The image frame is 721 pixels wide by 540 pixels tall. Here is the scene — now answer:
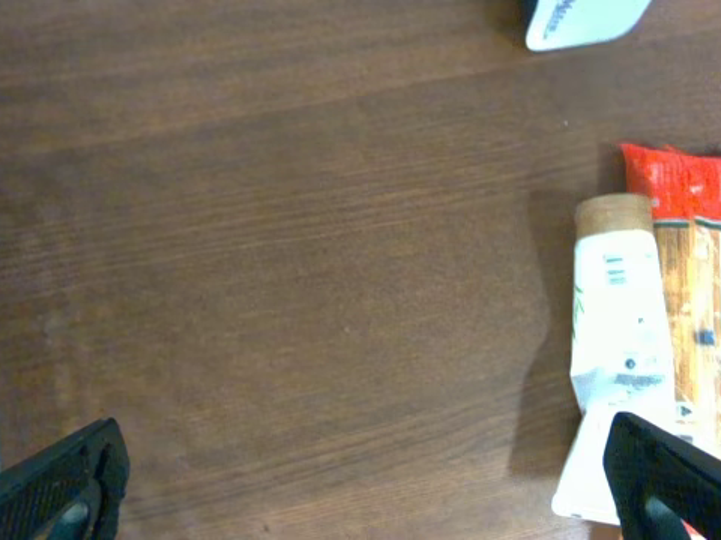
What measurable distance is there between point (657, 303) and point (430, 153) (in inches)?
7.36

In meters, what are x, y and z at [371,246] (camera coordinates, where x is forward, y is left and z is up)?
(0.357, -0.008, 0.017)

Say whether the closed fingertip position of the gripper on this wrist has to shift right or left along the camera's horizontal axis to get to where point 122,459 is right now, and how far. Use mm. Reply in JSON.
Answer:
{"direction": "left", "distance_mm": 49}

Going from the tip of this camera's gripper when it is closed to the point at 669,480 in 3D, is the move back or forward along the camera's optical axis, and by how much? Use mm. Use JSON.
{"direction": "back", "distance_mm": 25}

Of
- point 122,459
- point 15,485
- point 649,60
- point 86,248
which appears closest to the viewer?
point 15,485

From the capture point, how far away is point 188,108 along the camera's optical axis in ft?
1.232

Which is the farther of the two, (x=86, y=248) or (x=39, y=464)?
(x=86, y=248)

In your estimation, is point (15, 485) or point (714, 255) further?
point (714, 255)

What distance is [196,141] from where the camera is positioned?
37.1 centimetres

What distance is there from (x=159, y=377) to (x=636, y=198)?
0.348 meters

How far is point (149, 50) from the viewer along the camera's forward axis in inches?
15.11

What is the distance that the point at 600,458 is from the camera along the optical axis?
298mm

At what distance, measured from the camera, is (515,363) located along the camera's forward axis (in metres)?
0.343

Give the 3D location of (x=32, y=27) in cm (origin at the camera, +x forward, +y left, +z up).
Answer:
(38.6, 25.9, 19.2)

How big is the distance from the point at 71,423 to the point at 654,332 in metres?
0.391

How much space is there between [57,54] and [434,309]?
0.352 metres

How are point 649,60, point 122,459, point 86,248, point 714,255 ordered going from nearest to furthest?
point 122,459, point 714,255, point 86,248, point 649,60

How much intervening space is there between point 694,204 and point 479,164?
0.150 metres

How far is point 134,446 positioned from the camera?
33.2 centimetres

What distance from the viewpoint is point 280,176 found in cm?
36.6

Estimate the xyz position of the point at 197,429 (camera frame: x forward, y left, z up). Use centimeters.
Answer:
(33.4, 11.1, -10.9)

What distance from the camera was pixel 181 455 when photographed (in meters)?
0.331

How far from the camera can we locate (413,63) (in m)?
0.383

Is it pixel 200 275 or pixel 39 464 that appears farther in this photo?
pixel 200 275

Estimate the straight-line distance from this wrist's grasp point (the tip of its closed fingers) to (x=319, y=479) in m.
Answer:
0.259

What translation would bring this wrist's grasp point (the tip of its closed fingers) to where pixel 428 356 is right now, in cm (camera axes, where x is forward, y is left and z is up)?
(24.8, -4.7, -2.7)
